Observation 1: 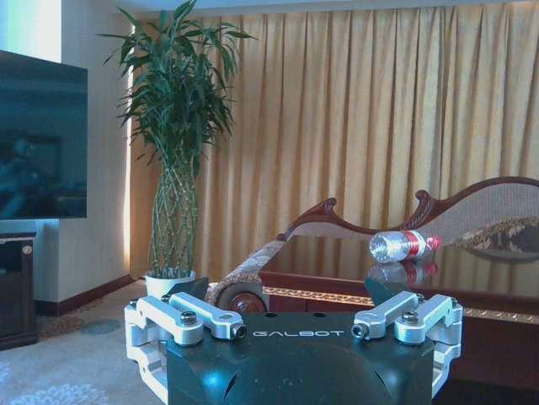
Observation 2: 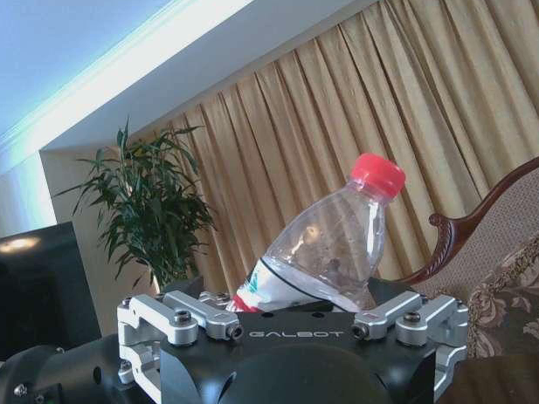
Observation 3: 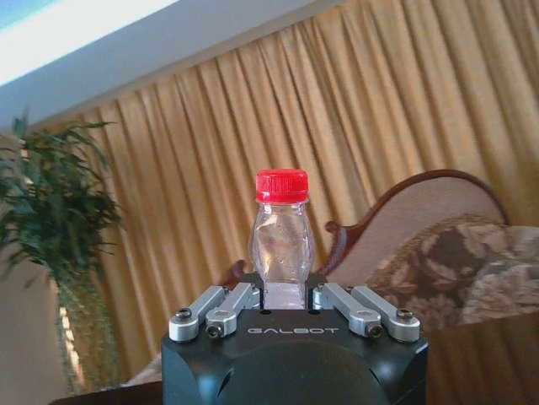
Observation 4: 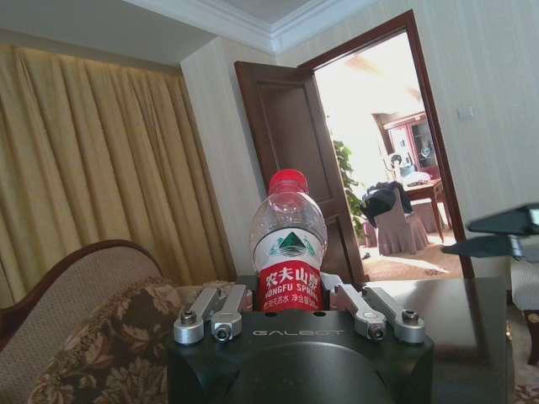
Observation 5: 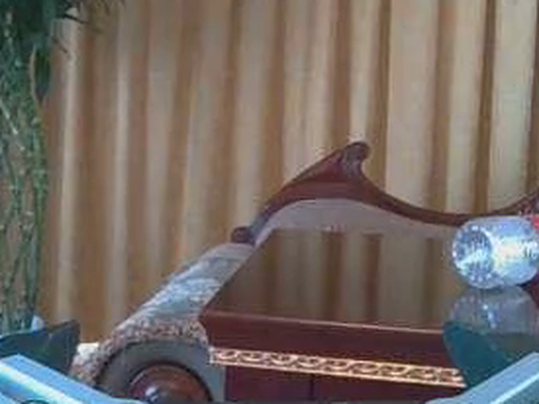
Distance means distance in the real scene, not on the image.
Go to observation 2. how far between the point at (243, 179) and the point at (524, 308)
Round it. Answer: Approximately 1.9 metres.
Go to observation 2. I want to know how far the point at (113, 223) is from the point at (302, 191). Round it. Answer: Approximately 1.3 metres.
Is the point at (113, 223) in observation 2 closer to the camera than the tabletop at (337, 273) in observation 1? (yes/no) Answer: No.
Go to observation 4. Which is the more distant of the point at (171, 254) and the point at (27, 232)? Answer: The point at (171, 254).
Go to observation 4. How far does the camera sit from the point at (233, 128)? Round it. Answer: Approximately 2.3 metres.
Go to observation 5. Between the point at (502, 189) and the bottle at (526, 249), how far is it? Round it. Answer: Approximately 2.0 metres.
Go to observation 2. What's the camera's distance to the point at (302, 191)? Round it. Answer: Approximately 2.5 metres.
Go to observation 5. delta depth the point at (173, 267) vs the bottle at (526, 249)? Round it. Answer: Approximately 2.1 metres.
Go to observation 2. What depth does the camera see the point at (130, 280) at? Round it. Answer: Approximately 2.8 metres.
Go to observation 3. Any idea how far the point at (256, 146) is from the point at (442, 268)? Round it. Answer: Approximately 1.5 metres.
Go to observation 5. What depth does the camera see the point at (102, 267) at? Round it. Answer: Approximately 2.8 metres.
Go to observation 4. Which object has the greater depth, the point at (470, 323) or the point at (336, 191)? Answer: The point at (336, 191).
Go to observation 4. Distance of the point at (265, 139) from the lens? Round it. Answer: Approximately 2.3 metres.
